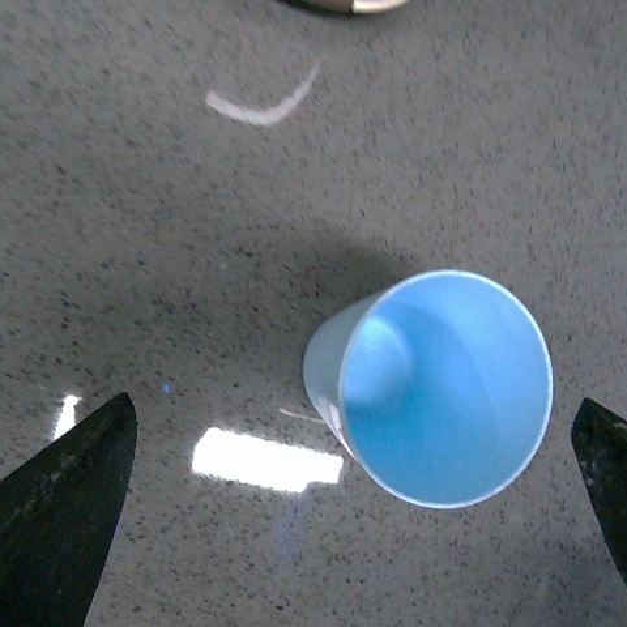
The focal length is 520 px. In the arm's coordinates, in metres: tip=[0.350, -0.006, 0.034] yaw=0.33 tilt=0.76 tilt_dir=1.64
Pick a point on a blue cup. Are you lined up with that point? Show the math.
Blue cup: at (427, 375)
Spot straight below the gripper: (243, 421)
Error right in the image ≈ 0.081 m
Error up in the image ≈ 0.022 m
Image right, in the arm's axes = (cos(yaw), sin(yaw)) = (cos(0.33), sin(0.33)) = (0.946, 0.324)
Image up, in the arm's axes = (-sin(yaw), cos(yaw)) = (-0.324, 0.946)
Move = error right * image right + error up * image up = 0.081 * (0.946, 0.324) + 0.022 * (-0.324, 0.946) = (0.069, 0.047) m
New position = tip + move = (0.350, -0.006) + (0.069, 0.047) = (0.419, 0.041) m
Distance to move = sqrt(0.069^2 + 0.047^2) = 0.083 m
Lined up (within 0.02 m)? 0.083 >= 0.02, so no
